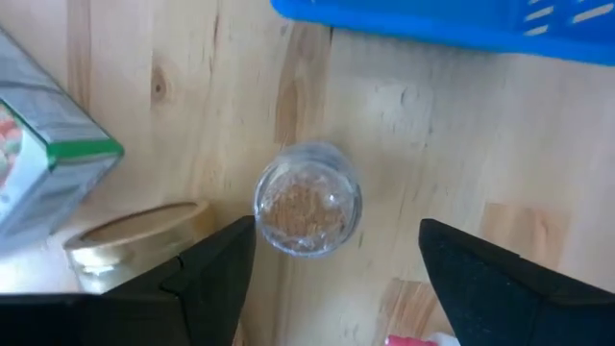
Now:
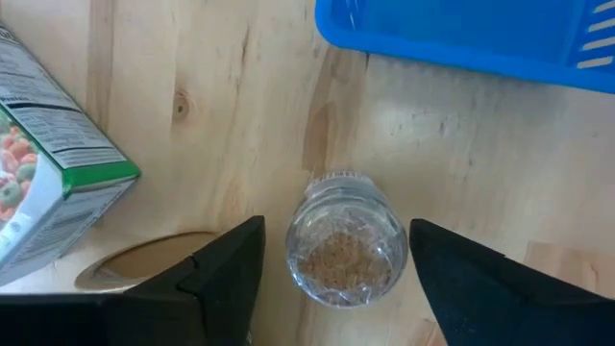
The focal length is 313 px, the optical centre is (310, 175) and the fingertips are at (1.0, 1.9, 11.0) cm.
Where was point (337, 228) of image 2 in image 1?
[296, 184]
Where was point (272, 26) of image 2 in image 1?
[241, 6]
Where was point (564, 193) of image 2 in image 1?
[516, 156]
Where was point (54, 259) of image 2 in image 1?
[45, 235]
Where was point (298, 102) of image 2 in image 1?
[268, 78]
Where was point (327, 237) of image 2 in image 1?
[287, 191]
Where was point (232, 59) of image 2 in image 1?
[204, 39]
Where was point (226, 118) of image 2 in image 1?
[201, 96]
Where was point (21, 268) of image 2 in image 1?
[13, 240]
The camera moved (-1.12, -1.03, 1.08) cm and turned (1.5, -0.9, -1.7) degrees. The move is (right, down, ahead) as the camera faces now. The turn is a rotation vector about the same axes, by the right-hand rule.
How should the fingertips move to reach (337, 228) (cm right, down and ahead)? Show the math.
In image 1: (296, 184)
Lens distortion: small
Without the rotation = (296, 184) rotated by (-1.5, 0.9, 1.7) degrees = (301, 192)
Disparity in x = 301 − 337 = -36 px
Pixels from centre = 301 − 310 = -9 px
Depth = (focal length × move right − pixels from centre × move ahead) ÷ disparity = (313 × (-1.12) − (-9) × 1.08) ÷ (-36) = (-350.56 − (-9.72)) ÷ (-36) = -340.84 ÷ (-36) = 9.5 cm
Right of the camera = (x − centre x) × depth ÷ focal length = (337 − 310) × 9.5 ÷ 313 = 0.8 cm
Down from the camera = (y − centre y) × depth ÷ focal length = (228 − 175) × 9.5 ÷ 313 = 1.6 cm
Offset = (right, down, depth) − fingertips = (0.8, 1.6, 9.5) − (1.0, 1.9, 11.0) = (-0.2, -0.3, -1.5) cm
Between the fingers? yes
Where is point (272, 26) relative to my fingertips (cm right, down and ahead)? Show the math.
In image 1: (241, 6)
Lens distortion: small
Without the rotation = (241, 6) rotated by (-1.5, 0.9, 1.7) degrees = (252, 15)
Disparity in x = 252 − 272 = -20 px
Pixels from centre = 252 − 310 = -58 px
Depth = (focal length × move right − pixels from centre × move ahead) ÷ disparity = (313 × (-1.12) − (-58) × 1.08) ÷ (-20) = (-350.56 − (-62.64)) ÷ (-20) = -287.92 ÷ (-20) = 14.4 cm
Right of the camera = (x − centre x) × depth ÷ focal length = (272 − 310) × 14.4 ÷ 313 = -1.7 cm
Down from the camera = (y − centre y) × depth ÷ focal length = (26 − 175) × 14.4 ÷ 313 = -6.9 cm
Offset = (right, down, depth) − fingertips = (-1.7, -6.9, 14.4) − (1.0, 1.9, 11.0) = (-2.7, -8.8, 3.4) cm
Between the fingers? no
